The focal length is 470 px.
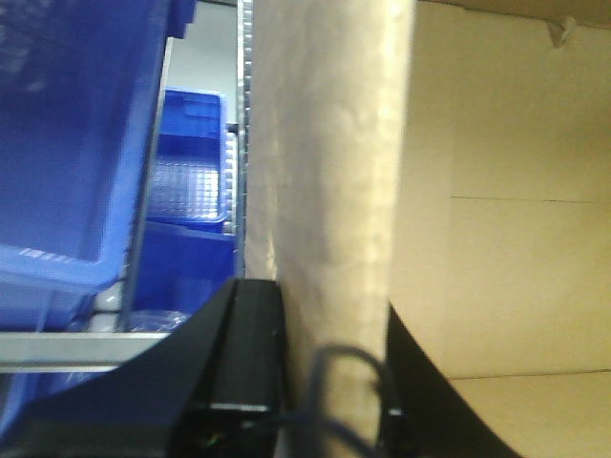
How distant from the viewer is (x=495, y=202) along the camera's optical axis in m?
0.34

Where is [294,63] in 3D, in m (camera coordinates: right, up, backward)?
(0.000, 0.030, -0.099)

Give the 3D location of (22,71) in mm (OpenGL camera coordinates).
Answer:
(-344, 173, -610)

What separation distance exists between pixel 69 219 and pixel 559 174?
470 mm

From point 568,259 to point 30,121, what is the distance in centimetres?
58.5

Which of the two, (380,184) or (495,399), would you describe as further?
(495,399)

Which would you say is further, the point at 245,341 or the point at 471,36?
the point at 471,36

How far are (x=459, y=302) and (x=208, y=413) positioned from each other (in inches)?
11.60

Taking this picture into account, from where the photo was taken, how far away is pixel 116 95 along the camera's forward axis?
0.63 metres

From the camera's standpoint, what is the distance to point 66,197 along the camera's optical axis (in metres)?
0.53

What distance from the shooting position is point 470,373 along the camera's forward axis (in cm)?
33.9

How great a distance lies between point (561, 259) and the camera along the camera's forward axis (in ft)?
1.15

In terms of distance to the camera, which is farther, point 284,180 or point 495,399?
point 495,399

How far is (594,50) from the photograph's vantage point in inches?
13.53

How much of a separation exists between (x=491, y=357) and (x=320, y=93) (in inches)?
12.72

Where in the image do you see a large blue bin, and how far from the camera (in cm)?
(77, 143), 57.9 cm

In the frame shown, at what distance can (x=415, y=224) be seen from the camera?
32.6 cm

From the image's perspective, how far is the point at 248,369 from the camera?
8.0 cm
